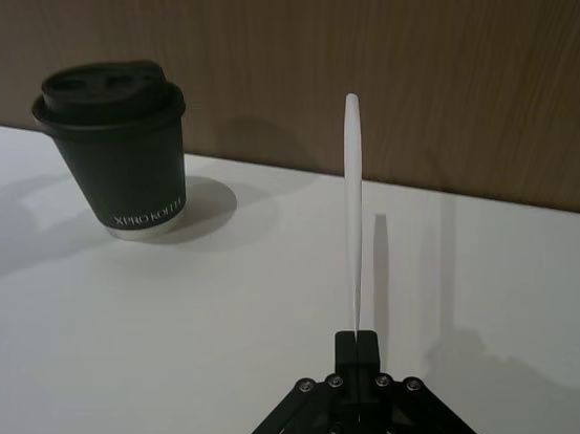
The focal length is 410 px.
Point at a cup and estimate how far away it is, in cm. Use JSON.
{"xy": [111, 115], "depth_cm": 23.7}
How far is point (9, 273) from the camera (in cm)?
25.8
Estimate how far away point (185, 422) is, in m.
0.195
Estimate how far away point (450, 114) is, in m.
0.342
